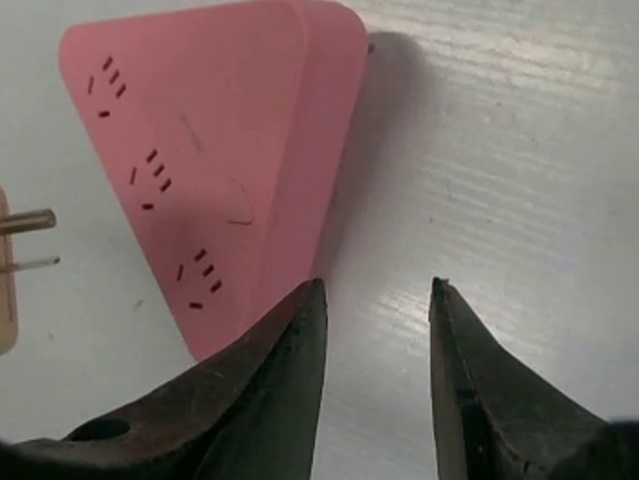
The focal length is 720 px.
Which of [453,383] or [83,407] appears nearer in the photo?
[453,383]

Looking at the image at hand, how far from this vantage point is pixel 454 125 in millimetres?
241

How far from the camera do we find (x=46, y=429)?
35.7cm

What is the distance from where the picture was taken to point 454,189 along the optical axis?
24.3 centimetres

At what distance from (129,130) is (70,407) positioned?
5.68 inches

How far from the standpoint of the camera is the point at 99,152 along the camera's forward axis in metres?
0.29

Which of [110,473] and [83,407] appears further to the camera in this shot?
[83,407]

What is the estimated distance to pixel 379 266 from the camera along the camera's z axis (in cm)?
25.9

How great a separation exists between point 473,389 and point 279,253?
0.528ft

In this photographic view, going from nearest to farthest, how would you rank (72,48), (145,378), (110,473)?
(110,473), (72,48), (145,378)

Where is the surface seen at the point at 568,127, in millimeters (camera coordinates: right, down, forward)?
(79, -36, 221)

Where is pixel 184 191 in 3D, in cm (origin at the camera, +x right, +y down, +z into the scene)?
(-4.7, -1.7, 26.0)

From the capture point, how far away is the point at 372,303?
0.859 feet

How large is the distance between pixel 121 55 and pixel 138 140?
0.104ft

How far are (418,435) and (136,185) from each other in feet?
0.45

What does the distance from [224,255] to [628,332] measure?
0.442 feet

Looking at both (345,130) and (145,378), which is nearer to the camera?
(345,130)

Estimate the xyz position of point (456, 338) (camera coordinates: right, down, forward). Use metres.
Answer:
(0.021, 0.015, 0.108)

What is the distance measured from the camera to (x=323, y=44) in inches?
8.56

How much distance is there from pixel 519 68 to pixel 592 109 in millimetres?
28

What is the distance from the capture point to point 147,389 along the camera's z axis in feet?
1.06

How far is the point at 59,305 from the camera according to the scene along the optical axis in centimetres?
34.8

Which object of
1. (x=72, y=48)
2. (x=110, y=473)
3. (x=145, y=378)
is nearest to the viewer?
(x=110, y=473)
